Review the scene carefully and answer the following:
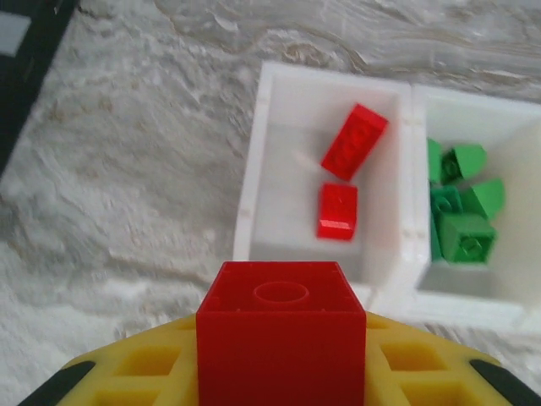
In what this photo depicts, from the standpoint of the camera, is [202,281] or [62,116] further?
[62,116]

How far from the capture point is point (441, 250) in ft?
0.914

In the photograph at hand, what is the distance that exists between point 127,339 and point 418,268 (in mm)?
202

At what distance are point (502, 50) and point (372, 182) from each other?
0.264 m

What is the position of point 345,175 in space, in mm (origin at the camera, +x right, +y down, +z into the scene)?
(65, -26, 304)

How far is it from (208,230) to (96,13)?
271 millimetres

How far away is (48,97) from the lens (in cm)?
31.8

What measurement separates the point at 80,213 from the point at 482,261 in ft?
1.119

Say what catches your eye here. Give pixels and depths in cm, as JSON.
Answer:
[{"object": "red brick", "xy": [281, 331], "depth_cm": 6.1}]

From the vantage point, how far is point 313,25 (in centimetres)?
37.3

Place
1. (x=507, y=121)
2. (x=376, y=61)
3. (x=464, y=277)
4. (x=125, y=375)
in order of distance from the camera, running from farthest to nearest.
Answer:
1. (x=376, y=61)
2. (x=464, y=277)
3. (x=507, y=121)
4. (x=125, y=375)

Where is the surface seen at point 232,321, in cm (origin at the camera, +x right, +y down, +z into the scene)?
(-0.8, 2.2, 6.1)

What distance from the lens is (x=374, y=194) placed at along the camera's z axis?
0.279 metres

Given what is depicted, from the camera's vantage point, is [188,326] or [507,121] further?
[507,121]

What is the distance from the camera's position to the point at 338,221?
0.285m

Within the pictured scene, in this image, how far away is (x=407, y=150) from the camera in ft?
0.806

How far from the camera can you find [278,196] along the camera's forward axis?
0.307 m

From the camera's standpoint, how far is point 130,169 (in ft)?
0.998
